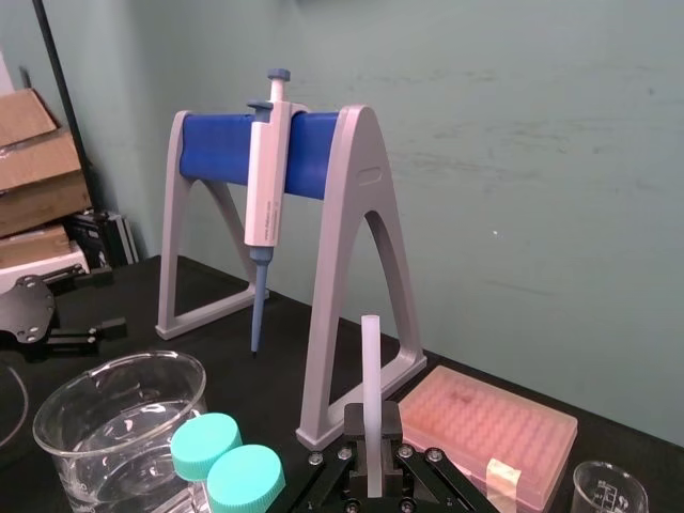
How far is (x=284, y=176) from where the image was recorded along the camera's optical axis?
36.0 centimetres

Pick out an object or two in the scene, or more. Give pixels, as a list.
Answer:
- stirring rod [371,364]

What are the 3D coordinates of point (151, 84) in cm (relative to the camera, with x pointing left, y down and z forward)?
(56.6, -51.8, 121.2)

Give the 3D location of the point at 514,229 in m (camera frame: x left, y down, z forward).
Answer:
(-0.263, -0.053, 0.657)

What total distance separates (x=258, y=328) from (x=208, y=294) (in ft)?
1.011

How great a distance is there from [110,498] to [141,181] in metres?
1.417

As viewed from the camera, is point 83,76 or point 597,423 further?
point 83,76

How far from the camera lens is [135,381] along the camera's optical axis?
296mm

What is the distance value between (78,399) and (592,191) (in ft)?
2.032

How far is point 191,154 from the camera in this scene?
47.9 centimetres

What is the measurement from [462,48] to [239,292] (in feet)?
1.647

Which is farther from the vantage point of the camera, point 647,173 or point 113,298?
point 113,298

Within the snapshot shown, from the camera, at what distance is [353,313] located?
3.088 ft

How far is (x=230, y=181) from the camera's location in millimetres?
431

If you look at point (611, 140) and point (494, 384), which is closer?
point (494, 384)

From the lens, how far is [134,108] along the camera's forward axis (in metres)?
1.323

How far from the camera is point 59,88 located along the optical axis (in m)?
1.024

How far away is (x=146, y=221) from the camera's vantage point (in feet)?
5.003
